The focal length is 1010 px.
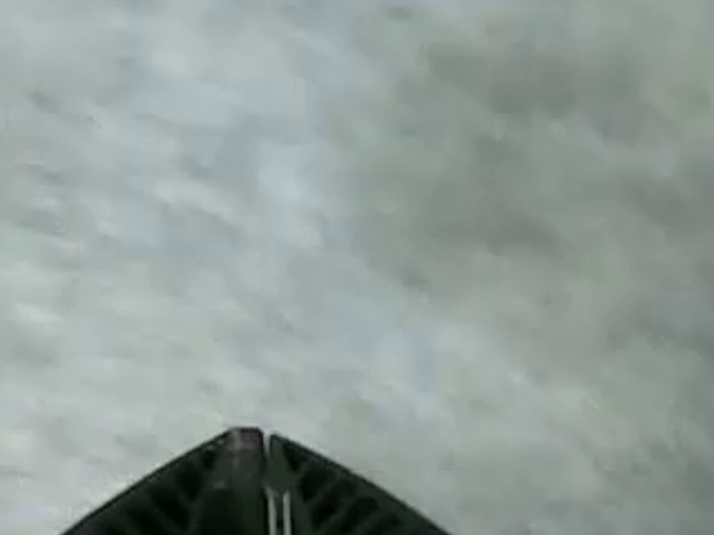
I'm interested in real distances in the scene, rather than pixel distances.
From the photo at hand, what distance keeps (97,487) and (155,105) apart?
0.206ft

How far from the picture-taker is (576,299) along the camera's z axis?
0.504 ft

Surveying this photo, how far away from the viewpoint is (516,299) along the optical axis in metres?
0.153

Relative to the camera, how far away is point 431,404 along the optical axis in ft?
0.520

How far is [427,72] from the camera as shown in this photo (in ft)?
0.466

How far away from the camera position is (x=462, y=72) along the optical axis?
0.142 meters

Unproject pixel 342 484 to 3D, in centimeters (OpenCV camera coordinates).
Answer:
(-0.2, 2.6, 11.9)

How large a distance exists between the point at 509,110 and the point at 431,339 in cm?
3.6

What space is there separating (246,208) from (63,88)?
1.21 inches

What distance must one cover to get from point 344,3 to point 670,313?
0.219ft

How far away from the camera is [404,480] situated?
6.40 inches

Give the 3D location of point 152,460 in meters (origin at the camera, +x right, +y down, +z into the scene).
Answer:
(-0.033, 0.031, 0.160)

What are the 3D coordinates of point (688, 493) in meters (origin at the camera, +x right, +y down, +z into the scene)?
(0.053, 0.036, 0.165)

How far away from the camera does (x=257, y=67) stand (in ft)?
0.463

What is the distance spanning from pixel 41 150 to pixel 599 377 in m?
0.090

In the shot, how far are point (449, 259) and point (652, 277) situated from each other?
1.19 inches

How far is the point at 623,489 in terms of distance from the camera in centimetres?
16.4

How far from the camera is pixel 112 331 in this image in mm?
153
